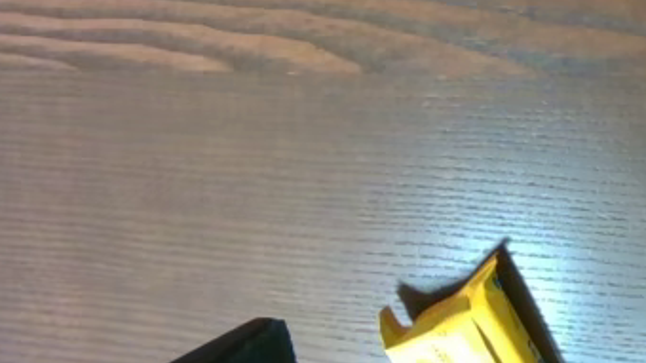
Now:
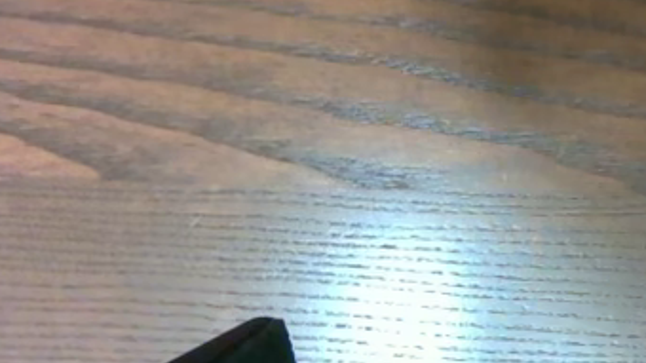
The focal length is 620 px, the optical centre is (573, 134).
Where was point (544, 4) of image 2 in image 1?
out of view
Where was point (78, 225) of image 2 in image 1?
[347, 107]
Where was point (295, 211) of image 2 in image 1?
[499, 94]
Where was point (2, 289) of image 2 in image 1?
[296, 154]
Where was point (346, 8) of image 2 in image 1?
out of view
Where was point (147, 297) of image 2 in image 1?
[392, 161]
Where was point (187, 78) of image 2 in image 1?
out of view
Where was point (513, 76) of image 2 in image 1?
out of view
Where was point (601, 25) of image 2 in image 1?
out of view
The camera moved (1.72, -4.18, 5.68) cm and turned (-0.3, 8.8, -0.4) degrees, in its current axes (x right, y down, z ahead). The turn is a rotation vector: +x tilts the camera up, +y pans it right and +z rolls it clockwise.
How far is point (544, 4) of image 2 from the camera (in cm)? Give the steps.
Same point in image 1: out of view, so can't triangulate
Depth ≈ 18.2 cm
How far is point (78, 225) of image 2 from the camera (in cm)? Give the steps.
Same point in image 1: (347, 107)
Lens distortion: too large to triangulate
Depth ≈ 18.7 cm
